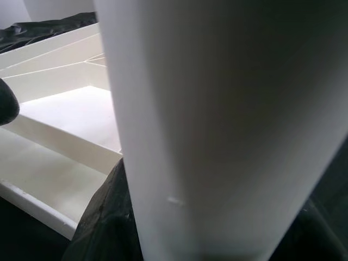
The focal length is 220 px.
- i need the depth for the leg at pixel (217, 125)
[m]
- Roughly 0.056 metres.
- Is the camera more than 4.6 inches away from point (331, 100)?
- No.
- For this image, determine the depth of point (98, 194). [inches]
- Roughly 2.7 inches.
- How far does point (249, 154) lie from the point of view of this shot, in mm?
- Roughly 59 millimetres.
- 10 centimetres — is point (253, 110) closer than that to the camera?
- Yes.
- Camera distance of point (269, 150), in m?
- Roughly 0.060 metres.
